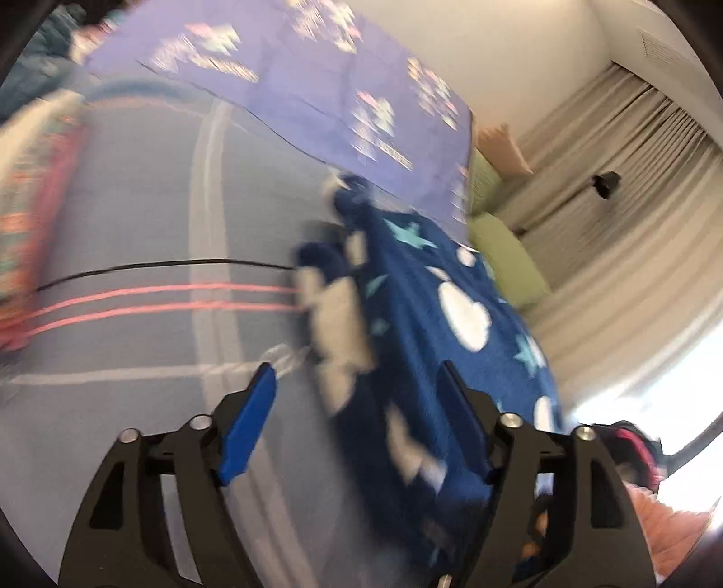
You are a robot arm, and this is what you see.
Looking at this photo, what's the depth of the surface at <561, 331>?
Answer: Estimated at 114.0 cm.
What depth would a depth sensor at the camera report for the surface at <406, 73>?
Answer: Somewhere near 83.1 cm.
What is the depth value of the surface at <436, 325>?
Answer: It's 15.9 cm away.
